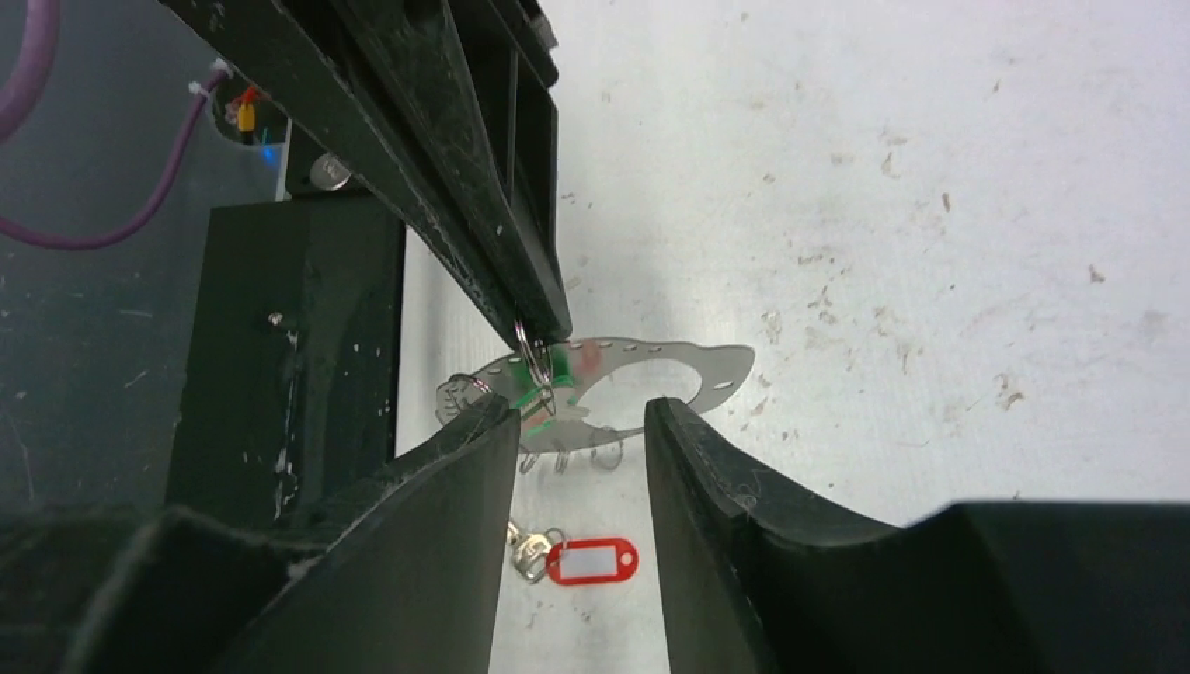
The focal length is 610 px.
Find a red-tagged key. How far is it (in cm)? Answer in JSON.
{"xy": [597, 560], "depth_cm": 32.6}
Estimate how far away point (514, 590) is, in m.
0.325
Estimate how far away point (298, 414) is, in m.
0.366
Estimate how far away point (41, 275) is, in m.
0.413
